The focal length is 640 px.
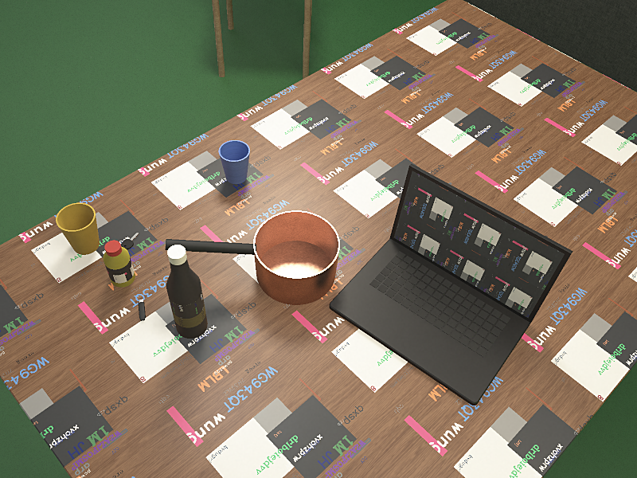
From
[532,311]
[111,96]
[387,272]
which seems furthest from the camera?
[111,96]

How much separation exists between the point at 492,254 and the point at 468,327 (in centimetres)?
15.0

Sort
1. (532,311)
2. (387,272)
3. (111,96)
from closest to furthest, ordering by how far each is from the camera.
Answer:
(532,311) < (387,272) < (111,96)

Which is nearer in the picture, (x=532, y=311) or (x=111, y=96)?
(x=532, y=311)

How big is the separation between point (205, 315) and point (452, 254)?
505mm

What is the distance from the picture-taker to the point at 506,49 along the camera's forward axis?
1.860m

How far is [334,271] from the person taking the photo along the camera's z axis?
4.136 feet

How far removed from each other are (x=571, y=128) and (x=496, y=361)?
75.6 cm

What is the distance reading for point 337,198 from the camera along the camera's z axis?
145.9cm

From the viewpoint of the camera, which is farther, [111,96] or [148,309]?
[111,96]

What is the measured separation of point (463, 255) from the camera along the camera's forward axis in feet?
4.162

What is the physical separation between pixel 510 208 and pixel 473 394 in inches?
19.53

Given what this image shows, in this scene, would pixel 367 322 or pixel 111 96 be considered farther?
pixel 111 96

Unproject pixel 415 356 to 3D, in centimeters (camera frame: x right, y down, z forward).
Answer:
(18.2, 22.1, 119.8)

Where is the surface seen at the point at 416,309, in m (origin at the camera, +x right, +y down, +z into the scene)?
(0.193, 0.140, 1.263)

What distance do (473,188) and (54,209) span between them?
5.226 feet

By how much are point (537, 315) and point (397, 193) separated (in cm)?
41.2

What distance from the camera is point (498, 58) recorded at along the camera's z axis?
1831 mm

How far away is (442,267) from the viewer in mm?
1325

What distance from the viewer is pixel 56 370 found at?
1.162 metres

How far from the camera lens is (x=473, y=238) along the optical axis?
123.0cm

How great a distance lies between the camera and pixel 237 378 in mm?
1167

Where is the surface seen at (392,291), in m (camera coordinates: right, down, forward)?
(0.149, 0.107, 1.287)
